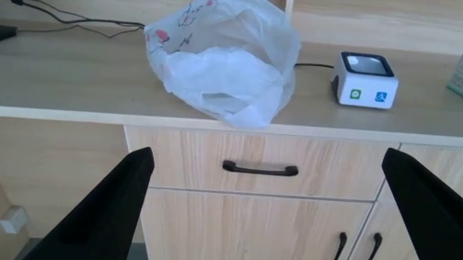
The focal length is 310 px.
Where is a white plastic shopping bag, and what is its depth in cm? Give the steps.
Location: (247, 84)
Opposite edges: (150, 62), (295, 62)
Size in the image = 295 - 150 = 145 px
True size ≈ 21.9 cm
Depth = focal length · true size / size in the image = 310 · 21.9 / 145 = 46.8 cm
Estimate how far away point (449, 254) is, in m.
0.090
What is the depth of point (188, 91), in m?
0.425
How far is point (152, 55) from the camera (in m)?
0.440
